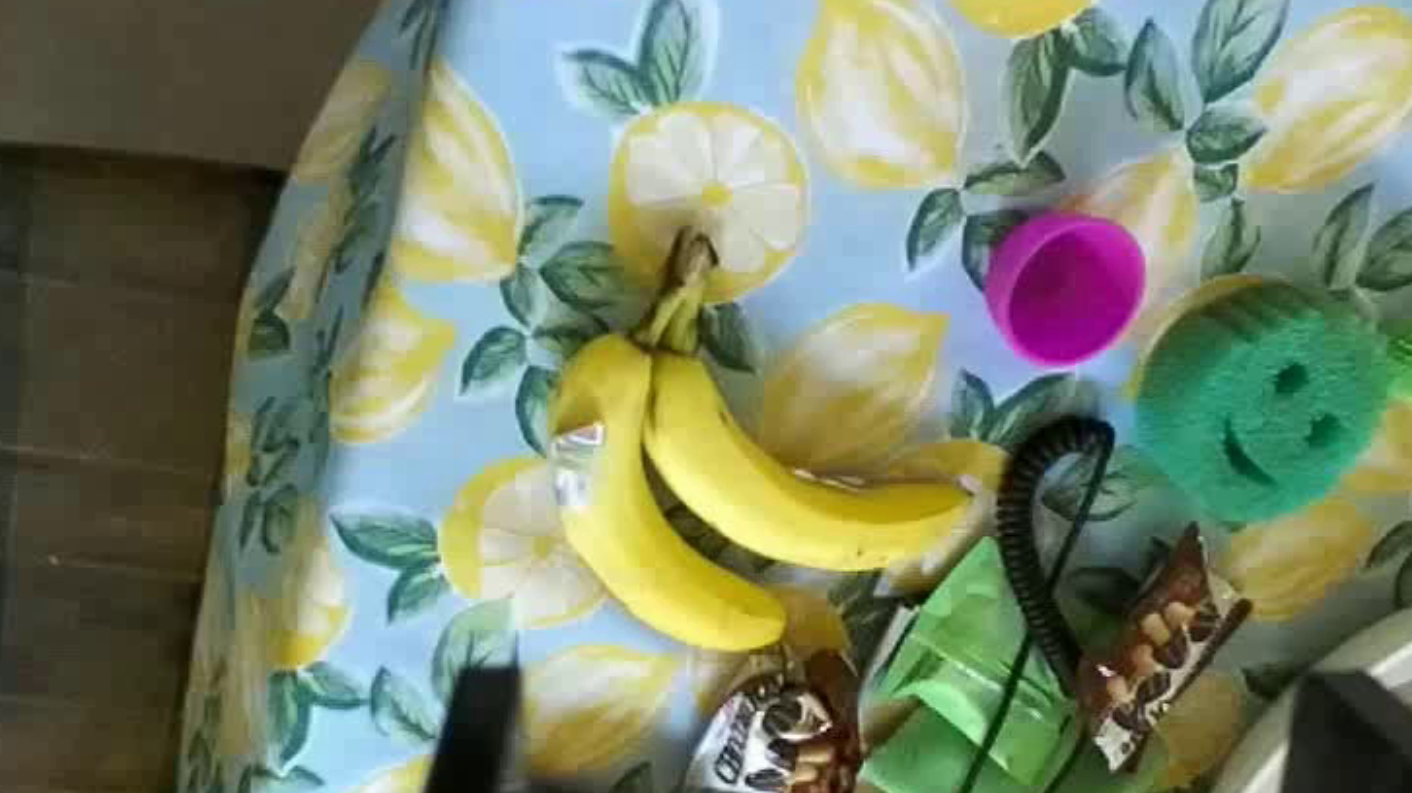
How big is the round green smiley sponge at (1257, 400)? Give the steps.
True size ≈ 9.8 cm
Opposite edges: (1176, 483), (1354, 304)
Size in pixels = √((1354 − 1176)² + (483 − 304)²) = 252 px
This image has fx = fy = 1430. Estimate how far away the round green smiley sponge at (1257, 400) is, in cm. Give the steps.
Distance = focal length × true size ÷ size in pixels = 1430 × 9.8 ÷ 252 = 55.6 cm
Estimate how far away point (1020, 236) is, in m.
0.551
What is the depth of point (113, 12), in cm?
114.3
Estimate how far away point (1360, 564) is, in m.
0.687
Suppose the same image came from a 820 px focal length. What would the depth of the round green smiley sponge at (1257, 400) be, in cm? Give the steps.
Distance = focal length × true size ÷ size in pixels = 820 × 9.8 ÷ 252 = 31.9 cm
